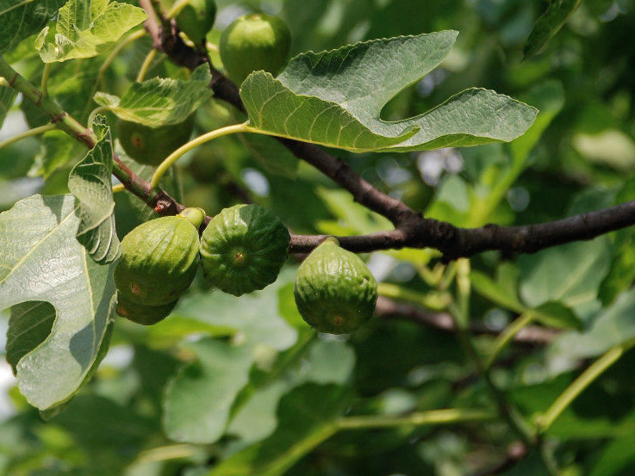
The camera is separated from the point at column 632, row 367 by 79.9 cm.
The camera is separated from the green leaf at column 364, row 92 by 53.5 cm.
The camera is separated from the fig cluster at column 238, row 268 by 52.6 cm.
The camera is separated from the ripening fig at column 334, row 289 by 51.7 cm.
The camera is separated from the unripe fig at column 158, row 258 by 50.5 cm.
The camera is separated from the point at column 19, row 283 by 52.5 cm.
